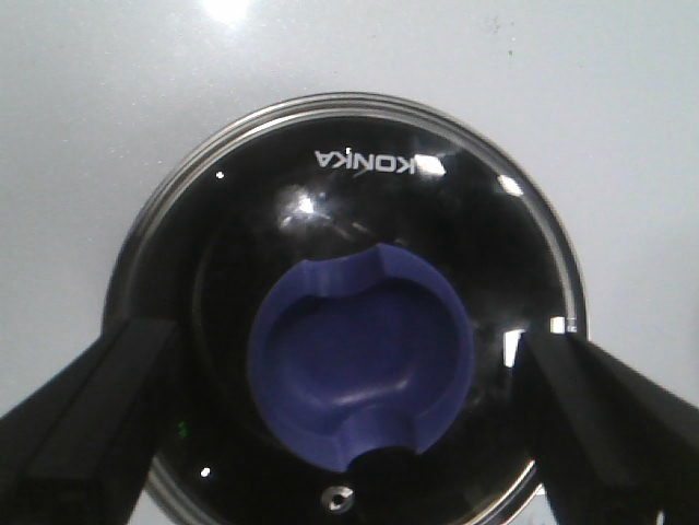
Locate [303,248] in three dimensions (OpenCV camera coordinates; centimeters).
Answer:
(-1.5, 0.3, 17.4)

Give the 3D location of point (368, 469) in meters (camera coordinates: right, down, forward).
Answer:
(0.005, 0.058, 0.138)

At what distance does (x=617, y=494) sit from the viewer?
0.248 feet

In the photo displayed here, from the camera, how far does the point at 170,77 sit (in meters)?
0.27

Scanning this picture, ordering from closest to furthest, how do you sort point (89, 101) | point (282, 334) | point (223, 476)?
point (282, 334), point (223, 476), point (89, 101)

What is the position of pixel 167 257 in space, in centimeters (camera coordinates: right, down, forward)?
(-6.1, 0.6, 18.0)

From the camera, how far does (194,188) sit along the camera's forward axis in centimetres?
18.0

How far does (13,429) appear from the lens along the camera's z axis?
0.08 meters

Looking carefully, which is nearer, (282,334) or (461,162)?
(282,334)

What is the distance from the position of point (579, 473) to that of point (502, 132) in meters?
0.23

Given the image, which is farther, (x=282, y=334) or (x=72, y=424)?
(x=282, y=334)

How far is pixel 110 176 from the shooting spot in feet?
0.88

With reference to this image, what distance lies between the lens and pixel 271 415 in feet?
0.44

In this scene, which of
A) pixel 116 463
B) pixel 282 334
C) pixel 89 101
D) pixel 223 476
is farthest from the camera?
pixel 89 101

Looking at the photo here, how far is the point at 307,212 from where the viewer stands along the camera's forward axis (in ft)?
0.58

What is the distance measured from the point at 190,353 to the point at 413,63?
0.612 ft

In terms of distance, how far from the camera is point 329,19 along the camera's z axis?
0.28 m

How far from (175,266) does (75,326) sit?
121 mm

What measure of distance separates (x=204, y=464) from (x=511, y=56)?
24.2 cm

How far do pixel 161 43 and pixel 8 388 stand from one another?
185 mm

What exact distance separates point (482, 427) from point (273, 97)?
0.607ft

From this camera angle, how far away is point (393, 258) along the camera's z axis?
14.1 cm

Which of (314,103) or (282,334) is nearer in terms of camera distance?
(282,334)
